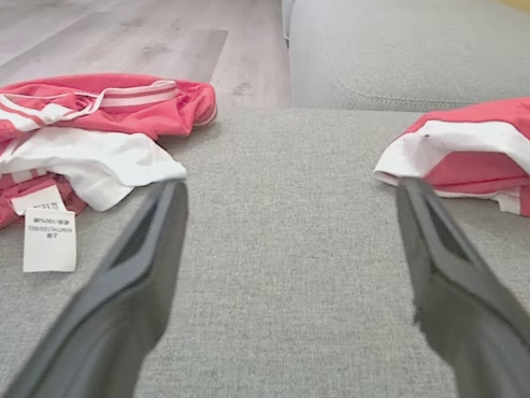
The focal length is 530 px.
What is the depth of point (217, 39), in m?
2.29
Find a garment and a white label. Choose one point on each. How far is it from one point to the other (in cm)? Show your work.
Garment: at (63, 131), depth ≈ 33.1 cm
White label: at (49, 226), depth ≈ 27.2 cm
Offset in the image plane ≈ 5.5 cm
Depth offset = 33.1 − 27.2 = 5.9 cm
Straight-line distance = √(offset in the image plane² + depth offset²) = √(5.5² + 5.9²) = 8.1 cm
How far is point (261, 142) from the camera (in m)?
0.42
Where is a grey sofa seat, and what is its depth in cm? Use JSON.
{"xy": [403, 45], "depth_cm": 81.7}
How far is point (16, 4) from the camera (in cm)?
275.4
